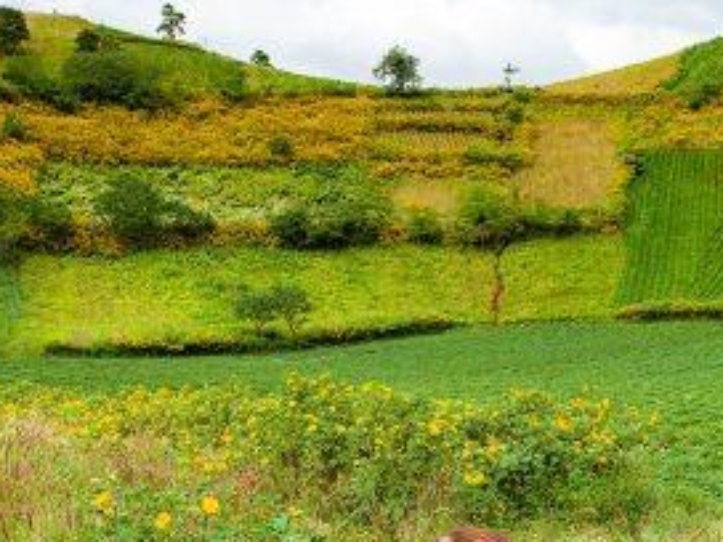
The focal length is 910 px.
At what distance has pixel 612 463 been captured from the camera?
398 inches

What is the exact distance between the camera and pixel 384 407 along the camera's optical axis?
1045 centimetres

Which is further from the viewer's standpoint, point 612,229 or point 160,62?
point 160,62

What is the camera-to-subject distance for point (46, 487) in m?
4.61

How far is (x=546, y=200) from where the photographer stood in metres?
49.0

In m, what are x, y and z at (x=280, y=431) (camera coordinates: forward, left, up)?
(10.02, 0.91, -1.81)

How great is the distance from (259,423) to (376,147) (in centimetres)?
4513

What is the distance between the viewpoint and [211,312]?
37.8m

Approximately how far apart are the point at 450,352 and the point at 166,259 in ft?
52.1

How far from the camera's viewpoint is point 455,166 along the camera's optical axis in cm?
5299

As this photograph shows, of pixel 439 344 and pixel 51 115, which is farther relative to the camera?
pixel 51 115

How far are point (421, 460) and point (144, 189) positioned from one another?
120 ft

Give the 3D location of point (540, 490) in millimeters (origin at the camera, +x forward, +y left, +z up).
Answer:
(9701, -1946, -2395)

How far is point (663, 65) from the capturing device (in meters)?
67.8

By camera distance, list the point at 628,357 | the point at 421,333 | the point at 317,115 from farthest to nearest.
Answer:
the point at 317,115 > the point at 421,333 > the point at 628,357

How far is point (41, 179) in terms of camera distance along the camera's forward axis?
46931 millimetres

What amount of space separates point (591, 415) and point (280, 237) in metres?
34.6

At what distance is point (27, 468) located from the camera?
487cm

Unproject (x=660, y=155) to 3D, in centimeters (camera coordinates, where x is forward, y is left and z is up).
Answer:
(5209, -1661, 625)

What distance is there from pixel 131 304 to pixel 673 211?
89.8ft

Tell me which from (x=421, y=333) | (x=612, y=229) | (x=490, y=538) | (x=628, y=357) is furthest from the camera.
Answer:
(x=612, y=229)

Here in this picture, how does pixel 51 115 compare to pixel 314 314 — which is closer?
pixel 314 314

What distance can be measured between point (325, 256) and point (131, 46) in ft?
109
